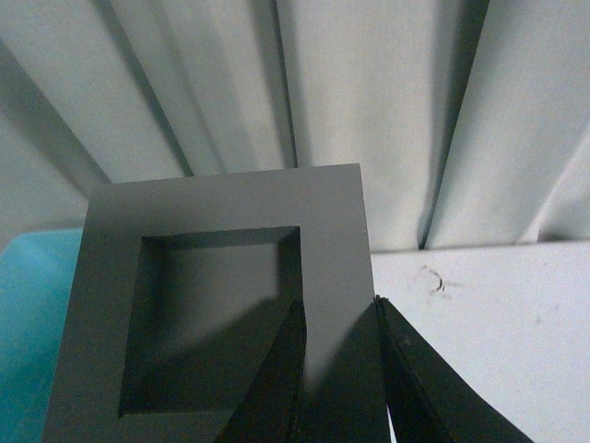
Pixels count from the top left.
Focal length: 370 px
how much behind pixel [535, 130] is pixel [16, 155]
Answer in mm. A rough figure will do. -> 60 mm
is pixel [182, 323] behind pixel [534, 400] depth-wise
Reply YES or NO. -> NO
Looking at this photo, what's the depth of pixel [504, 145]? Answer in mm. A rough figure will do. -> 245 mm
